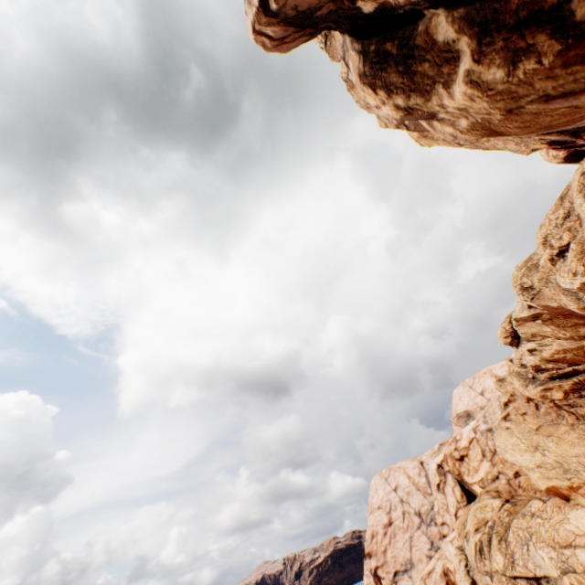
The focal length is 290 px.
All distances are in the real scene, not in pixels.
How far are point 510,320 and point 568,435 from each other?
51.2 ft

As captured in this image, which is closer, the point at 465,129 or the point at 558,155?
the point at 465,129

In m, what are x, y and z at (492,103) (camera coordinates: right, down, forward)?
(3.39, -3.20, 4.96)

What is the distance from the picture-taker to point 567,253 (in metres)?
19.4

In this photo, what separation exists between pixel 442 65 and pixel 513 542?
56.7 meters

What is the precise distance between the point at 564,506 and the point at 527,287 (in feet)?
107

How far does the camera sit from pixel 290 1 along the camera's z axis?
18.6 feet

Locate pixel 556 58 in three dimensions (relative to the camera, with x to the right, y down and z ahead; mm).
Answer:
(3687, -3265, 4090)

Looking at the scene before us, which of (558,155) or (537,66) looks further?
(558,155)

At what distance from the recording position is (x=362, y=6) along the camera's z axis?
550 cm

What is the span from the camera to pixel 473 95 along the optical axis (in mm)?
5082

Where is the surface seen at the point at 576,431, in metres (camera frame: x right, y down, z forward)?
(33.63, 16.52, 34.66)

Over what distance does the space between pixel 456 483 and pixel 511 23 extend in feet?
268

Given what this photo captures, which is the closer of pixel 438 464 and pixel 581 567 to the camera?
pixel 581 567

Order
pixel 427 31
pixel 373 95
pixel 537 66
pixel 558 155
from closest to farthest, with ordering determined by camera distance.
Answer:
1. pixel 537 66
2. pixel 427 31
3. pixel 373 95
4. pixel 558 155

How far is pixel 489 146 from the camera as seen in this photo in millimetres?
17297

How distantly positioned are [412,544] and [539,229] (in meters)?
88.4

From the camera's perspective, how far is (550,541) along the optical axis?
3562cm

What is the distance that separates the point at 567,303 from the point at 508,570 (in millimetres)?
37741

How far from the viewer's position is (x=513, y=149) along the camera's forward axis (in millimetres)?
15523

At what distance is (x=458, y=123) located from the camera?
591cm

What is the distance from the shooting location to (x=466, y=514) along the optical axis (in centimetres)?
5022

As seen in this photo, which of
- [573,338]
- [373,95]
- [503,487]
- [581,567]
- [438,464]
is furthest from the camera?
[438,464]
